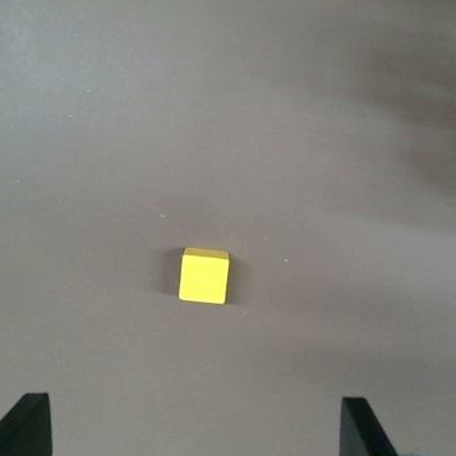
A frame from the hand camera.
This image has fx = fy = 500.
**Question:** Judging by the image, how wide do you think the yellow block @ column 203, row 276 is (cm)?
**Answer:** around 5.3 centimetres

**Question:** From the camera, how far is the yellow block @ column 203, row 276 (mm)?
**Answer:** around 526 millimetres

